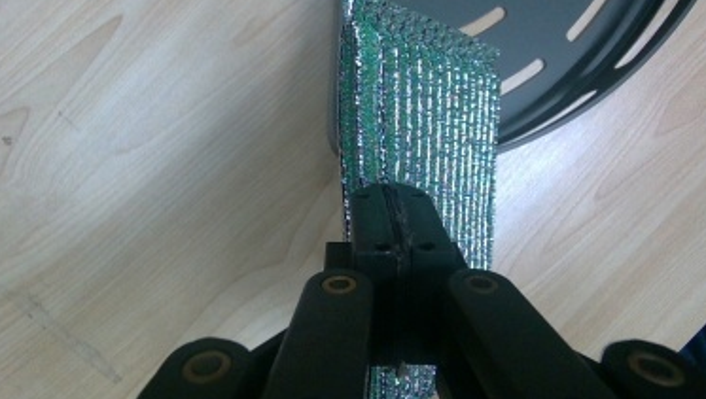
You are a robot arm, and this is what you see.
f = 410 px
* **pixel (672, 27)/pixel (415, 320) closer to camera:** Pixel (415, 320).
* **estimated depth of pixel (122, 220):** 0.234 meters.
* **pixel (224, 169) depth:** 0.239 meters.
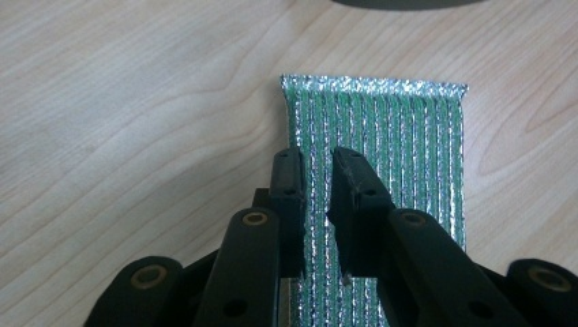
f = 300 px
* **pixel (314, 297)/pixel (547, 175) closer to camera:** Pixel (314, 297).
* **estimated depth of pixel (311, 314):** 0.122 meters.
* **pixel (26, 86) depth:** 0.131 meters.
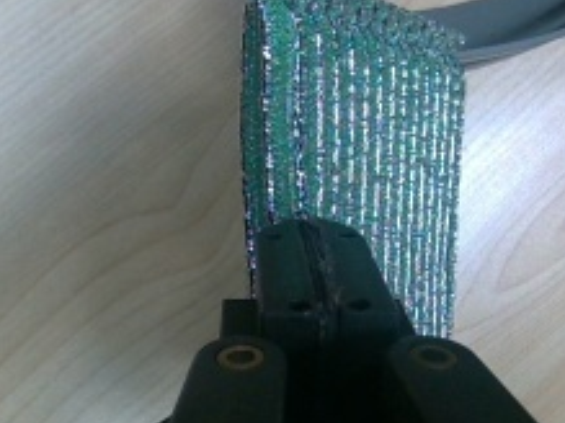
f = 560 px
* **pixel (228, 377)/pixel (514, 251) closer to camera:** Pixel (228, 377).
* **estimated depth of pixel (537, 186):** 0.246 meters.
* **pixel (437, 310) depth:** 0.178 meters.
